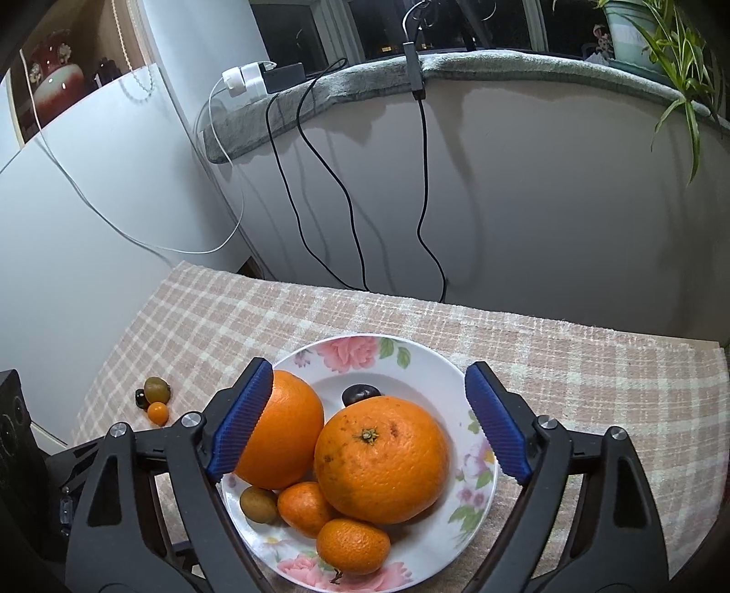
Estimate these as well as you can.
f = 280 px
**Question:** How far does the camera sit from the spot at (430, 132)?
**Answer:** 29.1 cm

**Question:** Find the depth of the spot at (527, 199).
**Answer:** 29.9 cm

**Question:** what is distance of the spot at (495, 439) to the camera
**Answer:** 7.8 cm

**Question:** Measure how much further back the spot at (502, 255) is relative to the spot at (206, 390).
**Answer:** 14.2 cm

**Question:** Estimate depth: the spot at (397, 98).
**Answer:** 27.1 cm

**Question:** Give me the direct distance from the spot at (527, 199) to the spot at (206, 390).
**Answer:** 42.6 cm

